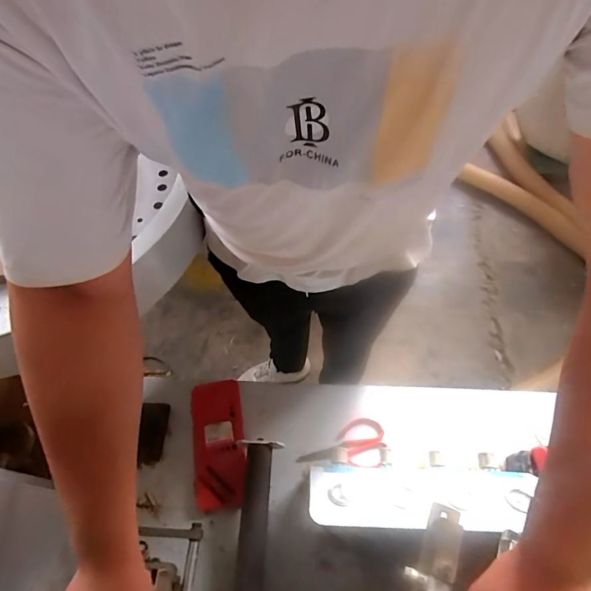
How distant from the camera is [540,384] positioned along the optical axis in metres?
1.436

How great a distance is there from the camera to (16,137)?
25.2cm

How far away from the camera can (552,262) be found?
69.63 inches

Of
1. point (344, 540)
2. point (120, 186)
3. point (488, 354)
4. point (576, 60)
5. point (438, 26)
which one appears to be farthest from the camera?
point (488, 354)

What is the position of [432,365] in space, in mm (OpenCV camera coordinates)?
(504, 255, 1496)

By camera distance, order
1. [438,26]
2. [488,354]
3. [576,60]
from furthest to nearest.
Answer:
1. [488,354]
2. [576,60]
3. [438,26]

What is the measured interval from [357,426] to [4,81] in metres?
0.766

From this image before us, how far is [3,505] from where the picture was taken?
466 millimetres

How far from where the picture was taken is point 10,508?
0.475 metres

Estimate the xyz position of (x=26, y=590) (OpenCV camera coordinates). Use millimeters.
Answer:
(-335, 366, 507)

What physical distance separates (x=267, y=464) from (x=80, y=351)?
46.3 centimetres

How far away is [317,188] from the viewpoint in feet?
1.016

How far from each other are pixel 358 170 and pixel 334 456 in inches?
24.46

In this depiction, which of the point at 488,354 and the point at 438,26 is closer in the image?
the point at 438,26

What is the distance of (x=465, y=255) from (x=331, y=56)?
170.5 centimetres

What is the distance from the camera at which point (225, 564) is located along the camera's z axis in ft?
2.342

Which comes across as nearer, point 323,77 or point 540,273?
point 323,77

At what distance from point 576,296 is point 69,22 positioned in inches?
76.87

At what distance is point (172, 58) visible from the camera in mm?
223

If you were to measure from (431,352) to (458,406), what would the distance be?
0.689 metres

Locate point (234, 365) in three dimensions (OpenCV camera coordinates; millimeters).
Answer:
(-226, 260, 1510)

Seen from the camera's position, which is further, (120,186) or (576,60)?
(120,186)

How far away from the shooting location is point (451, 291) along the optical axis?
166.0cm
